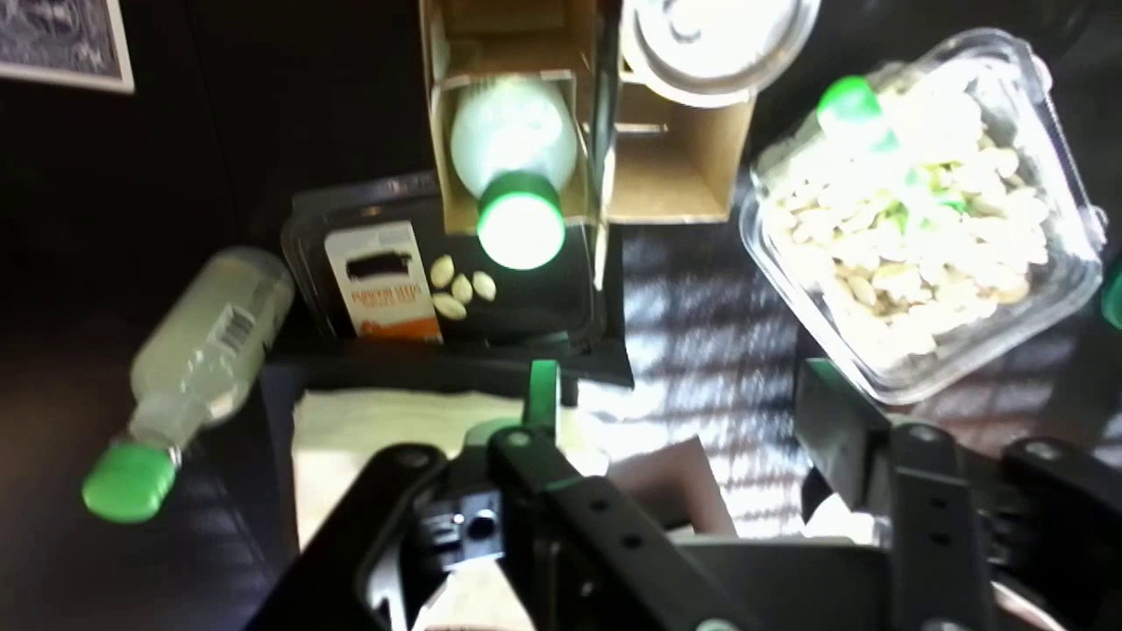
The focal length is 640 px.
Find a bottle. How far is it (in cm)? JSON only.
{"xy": [196, 365], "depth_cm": 28.6}
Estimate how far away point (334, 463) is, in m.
0.34
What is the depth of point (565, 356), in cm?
39.9
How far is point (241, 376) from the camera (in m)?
0.30
